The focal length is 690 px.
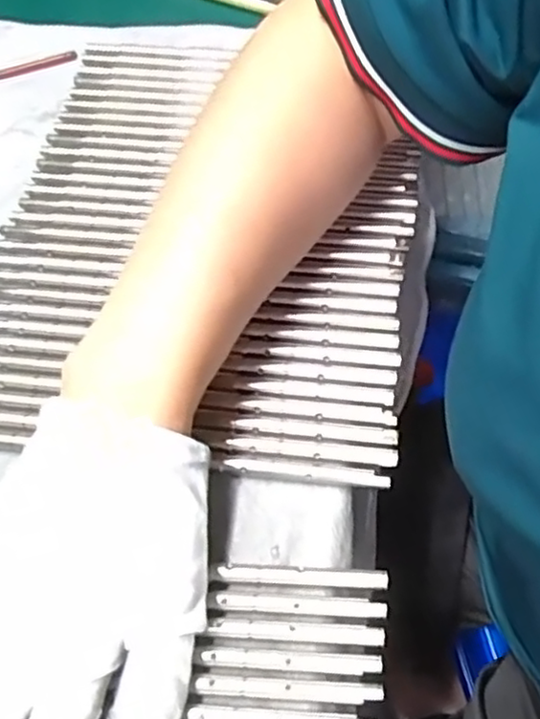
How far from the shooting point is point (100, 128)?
0.426m

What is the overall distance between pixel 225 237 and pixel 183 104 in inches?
7.14

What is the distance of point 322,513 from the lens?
0.289 m

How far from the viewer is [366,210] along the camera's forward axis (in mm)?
367

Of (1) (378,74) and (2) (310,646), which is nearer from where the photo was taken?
(2) (310,646)

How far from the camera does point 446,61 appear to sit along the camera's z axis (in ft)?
0.889

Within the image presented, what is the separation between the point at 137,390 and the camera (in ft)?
0.843

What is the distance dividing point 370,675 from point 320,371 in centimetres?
13.4

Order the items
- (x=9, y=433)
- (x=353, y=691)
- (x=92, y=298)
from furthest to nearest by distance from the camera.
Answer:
(x=92, y=298) > (x=9, y=433) > (x=353, y=691)

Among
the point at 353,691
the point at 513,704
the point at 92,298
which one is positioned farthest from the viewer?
the point at 513,704

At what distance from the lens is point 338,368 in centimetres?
31.9

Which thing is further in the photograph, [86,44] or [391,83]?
[86,44]

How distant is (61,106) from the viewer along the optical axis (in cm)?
44.4

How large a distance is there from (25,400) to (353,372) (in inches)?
5.94

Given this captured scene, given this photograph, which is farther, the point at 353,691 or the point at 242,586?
the point at 242,586

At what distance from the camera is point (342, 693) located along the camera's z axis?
0.796 feet

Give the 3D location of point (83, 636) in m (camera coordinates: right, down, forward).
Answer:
(-0.065, 0.100, 0.249)

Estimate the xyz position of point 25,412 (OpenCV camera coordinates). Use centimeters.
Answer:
(-10.9, 2.6, 33.0)

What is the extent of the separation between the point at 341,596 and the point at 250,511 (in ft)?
0.179

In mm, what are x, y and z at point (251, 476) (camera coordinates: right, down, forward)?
(-7, 52, 301)

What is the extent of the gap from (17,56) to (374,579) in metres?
0.396

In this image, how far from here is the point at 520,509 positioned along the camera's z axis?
0.224 metres

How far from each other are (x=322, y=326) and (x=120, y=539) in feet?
0.452
